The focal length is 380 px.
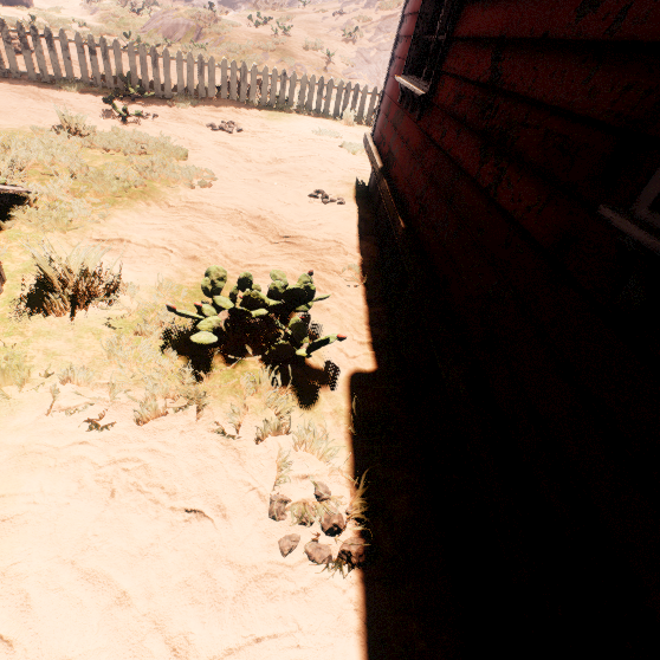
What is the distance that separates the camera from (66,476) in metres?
1.95

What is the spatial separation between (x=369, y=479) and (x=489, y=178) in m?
1.82

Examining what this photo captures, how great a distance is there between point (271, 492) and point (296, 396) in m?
0.71

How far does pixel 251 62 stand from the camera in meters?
14.3

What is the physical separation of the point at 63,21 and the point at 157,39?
641cm

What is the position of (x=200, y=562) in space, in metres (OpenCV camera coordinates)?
(-0.61, 1.09, 1.79)

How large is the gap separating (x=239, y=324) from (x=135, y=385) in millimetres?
844

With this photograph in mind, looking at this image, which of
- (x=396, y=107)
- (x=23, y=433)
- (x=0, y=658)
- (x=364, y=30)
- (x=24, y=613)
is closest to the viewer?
(x=0, y=658)

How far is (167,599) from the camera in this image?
5.43ft

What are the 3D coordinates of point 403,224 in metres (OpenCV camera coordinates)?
(0.60, -0.86, 3.06)

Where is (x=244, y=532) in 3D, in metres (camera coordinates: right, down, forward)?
(-0.44, 1.02, 1.93)

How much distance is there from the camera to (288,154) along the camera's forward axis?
23.1ft

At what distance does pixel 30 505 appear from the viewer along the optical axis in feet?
5.95

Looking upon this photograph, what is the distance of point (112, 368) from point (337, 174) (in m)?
4.95

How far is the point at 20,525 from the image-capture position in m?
1.76

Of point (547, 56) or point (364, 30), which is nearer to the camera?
point (547, 56)

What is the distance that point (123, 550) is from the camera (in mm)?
1768

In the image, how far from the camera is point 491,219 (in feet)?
6.15

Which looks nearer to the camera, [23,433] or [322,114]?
[23,433]

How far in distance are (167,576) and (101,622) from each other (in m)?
0.27

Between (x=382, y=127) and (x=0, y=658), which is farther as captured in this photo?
(x=382, y=127)

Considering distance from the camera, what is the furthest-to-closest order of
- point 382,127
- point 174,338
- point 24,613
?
point 382,127 → point 174,338 → point 24,613

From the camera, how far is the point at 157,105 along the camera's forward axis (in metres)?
8.50
